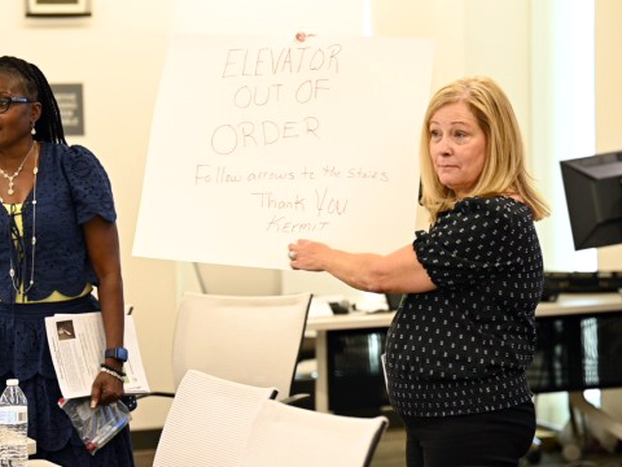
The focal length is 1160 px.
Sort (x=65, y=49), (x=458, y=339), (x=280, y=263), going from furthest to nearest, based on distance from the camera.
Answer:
1. (x=65, y=49)
2. (x=280, y=263)
3. (x=458, y=339)

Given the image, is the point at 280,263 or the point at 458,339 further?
the point at 280,263

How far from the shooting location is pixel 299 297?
3.94m

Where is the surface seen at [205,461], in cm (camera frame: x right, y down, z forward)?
(-22, 48, 243)

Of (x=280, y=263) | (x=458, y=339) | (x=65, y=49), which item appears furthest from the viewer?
(x=65, y=49)

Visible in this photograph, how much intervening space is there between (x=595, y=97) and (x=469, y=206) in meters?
3.84

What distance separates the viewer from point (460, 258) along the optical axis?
235cm

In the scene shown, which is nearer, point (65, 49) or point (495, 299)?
point (495, 299)

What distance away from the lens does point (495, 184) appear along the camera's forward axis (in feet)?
7.88

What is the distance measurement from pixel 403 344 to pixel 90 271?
0.97m

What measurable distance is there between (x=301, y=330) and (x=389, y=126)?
115 cm

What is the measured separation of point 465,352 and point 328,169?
735 millimetres

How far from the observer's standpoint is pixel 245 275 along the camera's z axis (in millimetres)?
6030

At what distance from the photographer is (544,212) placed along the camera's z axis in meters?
2.48

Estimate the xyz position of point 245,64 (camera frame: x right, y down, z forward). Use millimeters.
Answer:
(-170, -438, 3007)

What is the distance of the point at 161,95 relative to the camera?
3.06 meters

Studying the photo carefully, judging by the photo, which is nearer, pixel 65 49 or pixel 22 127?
pixel 22 127

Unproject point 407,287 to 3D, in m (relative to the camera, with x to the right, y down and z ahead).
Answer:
(0.20, 0.11, 2.43)

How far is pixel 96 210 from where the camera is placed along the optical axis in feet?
9.75

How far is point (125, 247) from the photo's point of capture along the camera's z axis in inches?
230

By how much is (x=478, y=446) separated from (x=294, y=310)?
5.26 ft

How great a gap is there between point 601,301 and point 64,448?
319 cm

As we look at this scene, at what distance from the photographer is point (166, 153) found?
3.03 metres
